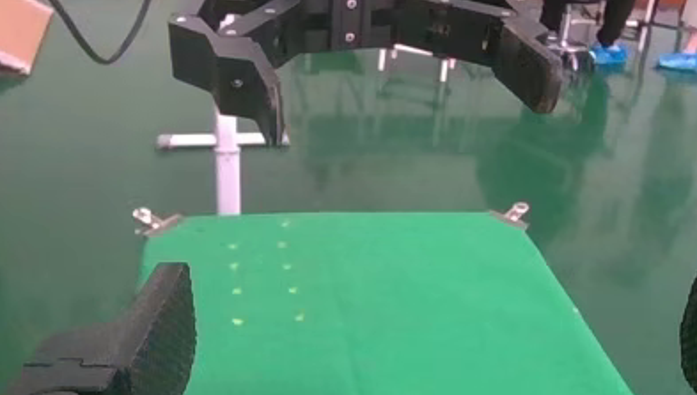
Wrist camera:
I need to know if pixel (651, 162) is closer than 1.9 m to the camera. Answer yes or no. Answer: No.
hey which is further back, pixel (70, 140) or pixel (77, 273)
Reply in plain English. Answer: pixel (70, 140)
I'd like the distance from the camera to pixel (630, 351). A rough figure will do. Reply in plain English. Answer: Somewhere near 2.0 m.
How far is pixel (73, 190) located from pixel (651, 162)? A rough figure will do. Reply in plain English. Answer: Best guess: 2.1 m.
Pixel (369, 96) farther than pixel (579, 330) by? A rough figure will do. Reply in plain English. Answer: That's about 2.5 m.
